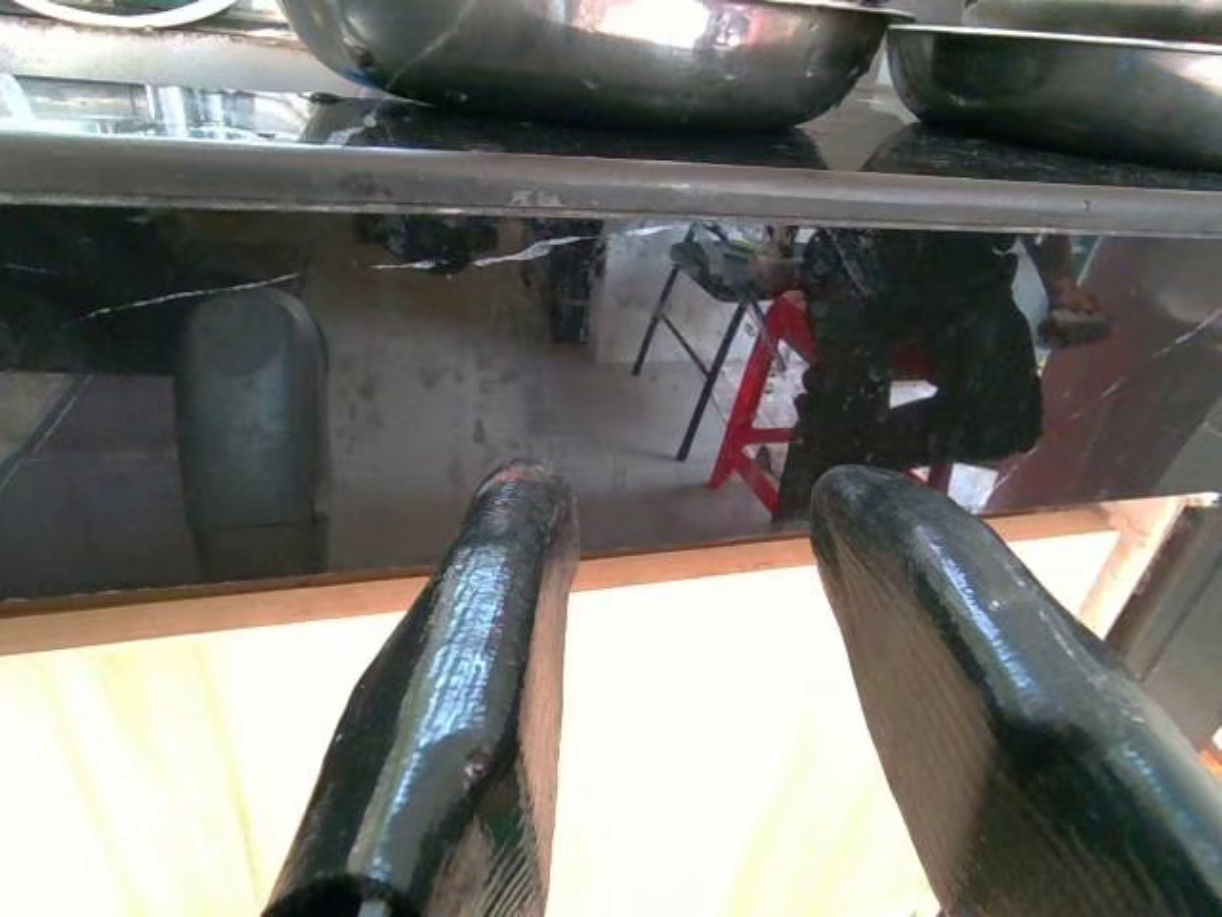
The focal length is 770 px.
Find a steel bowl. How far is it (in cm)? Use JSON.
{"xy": [718, 65], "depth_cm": 18.4}
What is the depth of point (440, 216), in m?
0.158
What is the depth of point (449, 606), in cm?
6.5
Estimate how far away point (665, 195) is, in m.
0.168
